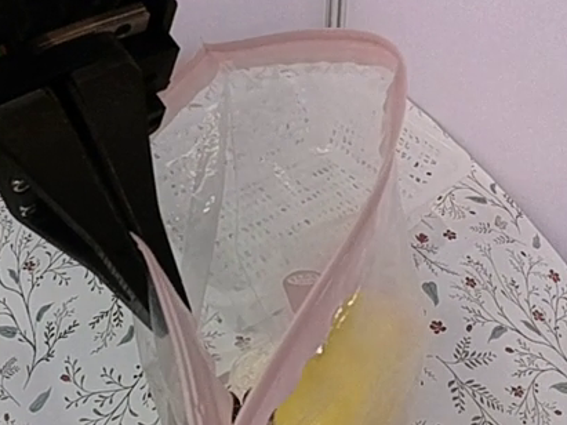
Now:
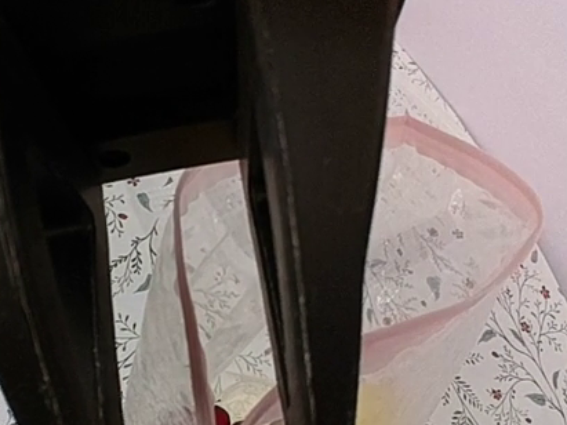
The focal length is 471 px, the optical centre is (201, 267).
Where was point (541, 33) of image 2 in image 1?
[494, 13]
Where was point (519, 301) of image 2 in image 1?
[527, 290]
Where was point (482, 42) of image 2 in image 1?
[441, 39]
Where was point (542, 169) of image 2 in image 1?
[526, 150]
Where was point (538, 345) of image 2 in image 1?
[556, 331]
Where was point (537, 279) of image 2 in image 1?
[543, 264]
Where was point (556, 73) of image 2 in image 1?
[517, 49]
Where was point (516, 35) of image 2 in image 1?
[471, 22]
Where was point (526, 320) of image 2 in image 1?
[538, 308]
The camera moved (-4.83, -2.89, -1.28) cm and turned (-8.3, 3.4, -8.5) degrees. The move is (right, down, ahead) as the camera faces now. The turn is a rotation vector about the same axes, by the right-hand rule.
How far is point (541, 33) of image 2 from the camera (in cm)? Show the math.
In image 1: (494, 13)
Lens distortion: too large to triangulate
Depth by eye ≈ 46.9 cm
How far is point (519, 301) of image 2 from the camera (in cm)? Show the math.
In image 1: (527, 290)
Lens distortion: too large to triangulate
Depth by eye ≈ 48.7 cm
